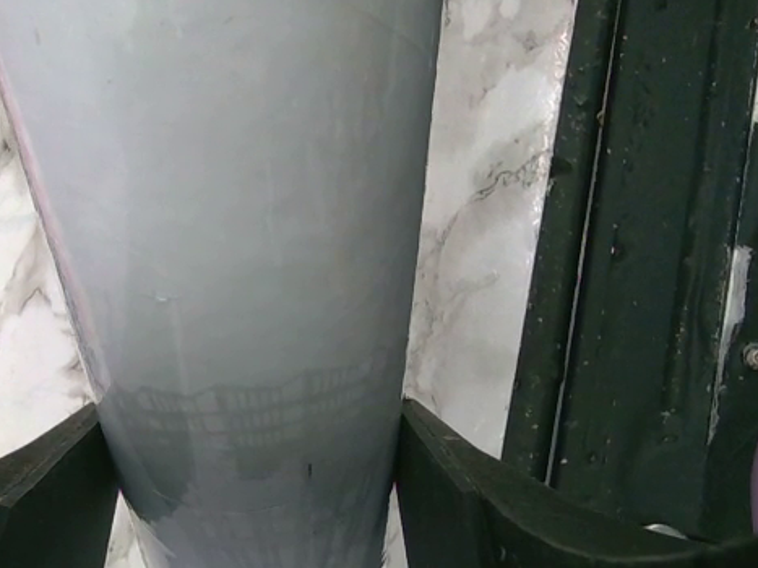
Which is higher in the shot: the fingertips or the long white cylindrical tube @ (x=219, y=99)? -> the long white cylindrical tube @ (x=219, y=99)
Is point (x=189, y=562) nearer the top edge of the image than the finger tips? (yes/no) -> no
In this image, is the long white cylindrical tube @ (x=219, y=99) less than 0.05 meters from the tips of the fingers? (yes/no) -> no
